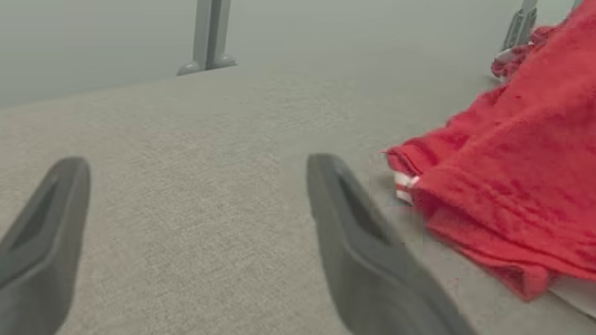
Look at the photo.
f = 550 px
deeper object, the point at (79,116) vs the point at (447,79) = point at (447,79)
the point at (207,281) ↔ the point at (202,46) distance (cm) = 62.3
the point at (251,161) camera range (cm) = 32.9
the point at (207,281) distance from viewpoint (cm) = 23.5
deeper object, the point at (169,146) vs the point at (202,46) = point at (202,46)
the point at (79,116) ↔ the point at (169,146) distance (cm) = 7.7
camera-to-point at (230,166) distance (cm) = 31.7
